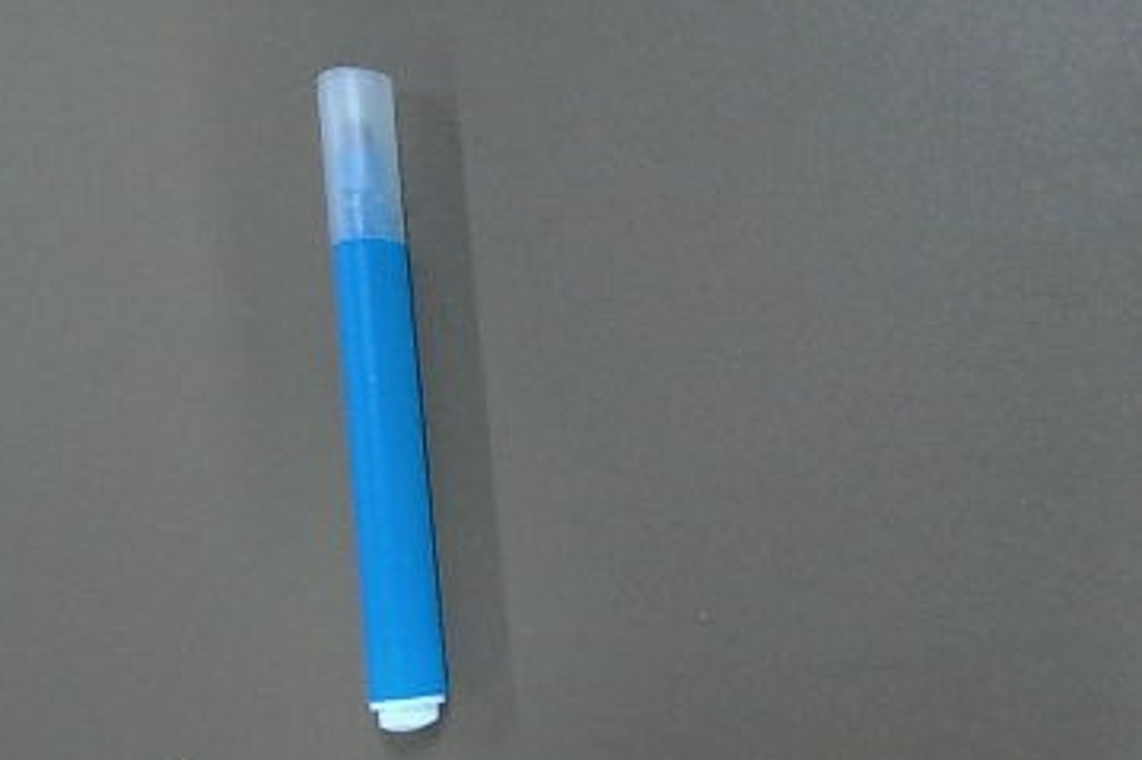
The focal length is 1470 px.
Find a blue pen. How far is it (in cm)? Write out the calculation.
Location: (357, 119)
Endpoints: (352, 66), (410, 728)
Size in the image = √((410 − 352)² + (728 − 66)²) = 665 px
Real size ≈ 13.5 cm
Depth = focal length × real size ÷ size in the image = 1470 × 13.5 ÷ 665 = 29.8 cm
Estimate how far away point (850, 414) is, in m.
0.288
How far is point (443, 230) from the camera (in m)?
0.306
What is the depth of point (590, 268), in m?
0.299
